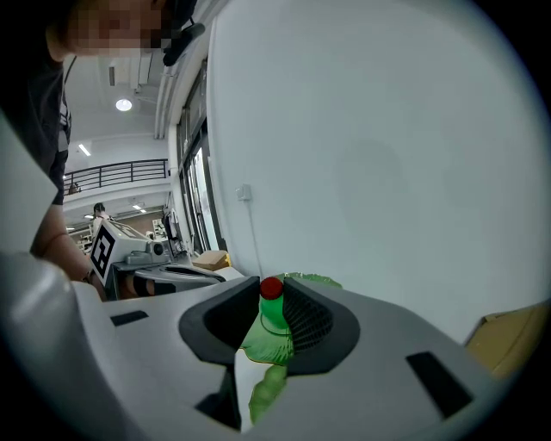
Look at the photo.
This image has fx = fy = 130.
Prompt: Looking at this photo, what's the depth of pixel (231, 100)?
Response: ~684 mm

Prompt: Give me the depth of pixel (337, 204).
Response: ~395 mm

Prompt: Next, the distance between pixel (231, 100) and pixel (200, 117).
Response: ~1596 mm

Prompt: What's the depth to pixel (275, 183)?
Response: ~565 mm

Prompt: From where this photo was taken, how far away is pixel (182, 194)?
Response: ~3795 mm

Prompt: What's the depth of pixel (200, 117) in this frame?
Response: ~1677 mm

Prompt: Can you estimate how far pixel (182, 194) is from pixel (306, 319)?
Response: ~4871 mm

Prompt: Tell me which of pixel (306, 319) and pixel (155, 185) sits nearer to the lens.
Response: Pixel (306, 319)

